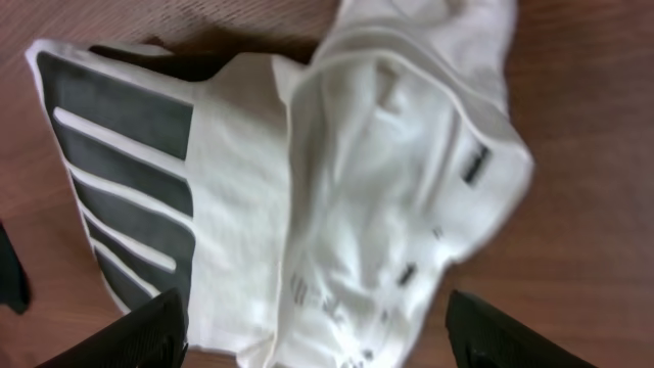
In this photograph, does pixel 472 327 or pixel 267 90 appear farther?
pixel 267 90

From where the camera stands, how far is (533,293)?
0.512 ft

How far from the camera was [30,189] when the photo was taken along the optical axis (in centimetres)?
30.9

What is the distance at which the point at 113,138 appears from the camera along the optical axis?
0.137 meters

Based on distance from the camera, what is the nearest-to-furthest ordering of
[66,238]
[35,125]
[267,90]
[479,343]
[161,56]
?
[479,343]
[267,90]
[161,56]
[35,125]
[66,238]

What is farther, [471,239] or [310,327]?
[310,327]

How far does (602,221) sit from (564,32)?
0.249ft

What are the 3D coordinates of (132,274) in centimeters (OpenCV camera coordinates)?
(-10.5, 5.0, 18.1)

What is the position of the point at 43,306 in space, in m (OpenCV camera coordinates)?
(-0.361, 0.158, 0.422)

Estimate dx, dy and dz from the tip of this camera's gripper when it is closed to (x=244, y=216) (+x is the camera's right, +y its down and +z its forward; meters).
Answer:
(-0.032, -0.021, 0.040)

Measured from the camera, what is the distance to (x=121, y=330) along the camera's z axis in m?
0.066

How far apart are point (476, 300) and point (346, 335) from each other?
0.091 meters

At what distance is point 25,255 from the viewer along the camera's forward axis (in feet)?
1.242

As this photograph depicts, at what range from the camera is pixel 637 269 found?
0.441 ft

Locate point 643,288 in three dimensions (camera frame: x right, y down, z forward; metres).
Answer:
(0.133, 0.044, 0.136)

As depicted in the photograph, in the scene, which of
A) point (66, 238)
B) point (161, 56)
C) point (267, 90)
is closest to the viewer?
point (267, 90)

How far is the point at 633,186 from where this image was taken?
12.3cm

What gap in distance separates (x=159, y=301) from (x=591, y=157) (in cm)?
15.3

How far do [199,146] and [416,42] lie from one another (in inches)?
3.46

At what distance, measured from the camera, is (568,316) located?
15.4 centimetres

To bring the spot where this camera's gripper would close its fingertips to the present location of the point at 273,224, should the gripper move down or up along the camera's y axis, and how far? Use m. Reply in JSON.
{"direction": "up", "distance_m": 0.018}

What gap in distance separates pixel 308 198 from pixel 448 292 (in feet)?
0.324

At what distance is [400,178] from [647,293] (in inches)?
4.55

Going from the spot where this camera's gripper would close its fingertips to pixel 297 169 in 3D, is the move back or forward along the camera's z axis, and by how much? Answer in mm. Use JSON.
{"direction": "forward", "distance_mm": 27}

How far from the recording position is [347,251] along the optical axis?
14.0 cm

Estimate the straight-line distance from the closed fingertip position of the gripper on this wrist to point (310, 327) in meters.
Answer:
0.072

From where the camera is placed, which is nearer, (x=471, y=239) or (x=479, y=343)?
(x=479, y=343)
